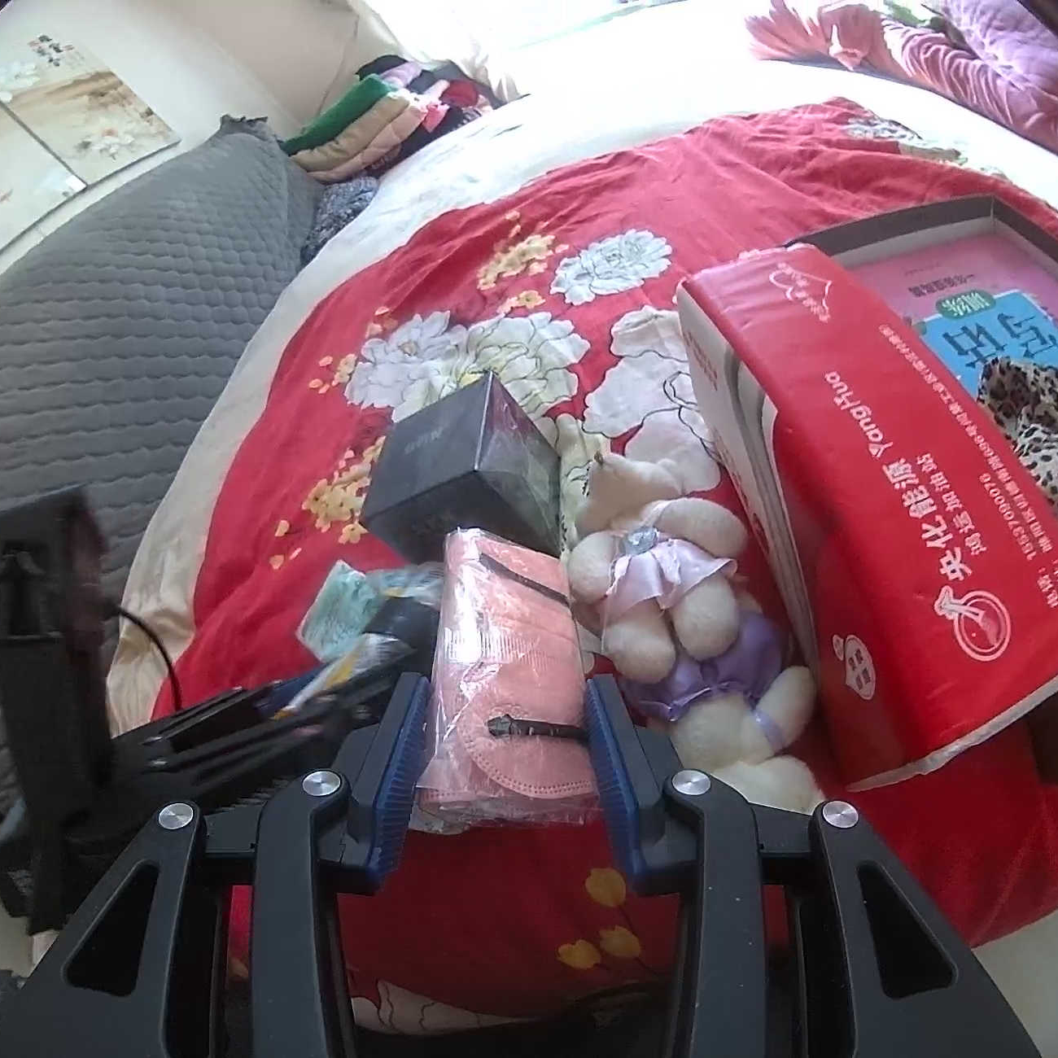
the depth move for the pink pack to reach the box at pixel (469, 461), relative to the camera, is farther
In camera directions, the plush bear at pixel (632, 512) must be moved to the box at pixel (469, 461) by 6.6cm left, 2.3cm up and 1.3cm forward.
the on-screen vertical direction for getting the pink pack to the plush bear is up
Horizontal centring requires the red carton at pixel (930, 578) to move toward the left.
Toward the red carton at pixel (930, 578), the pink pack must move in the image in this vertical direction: up.
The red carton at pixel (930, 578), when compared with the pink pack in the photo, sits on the right.
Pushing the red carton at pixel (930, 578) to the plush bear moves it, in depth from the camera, farther
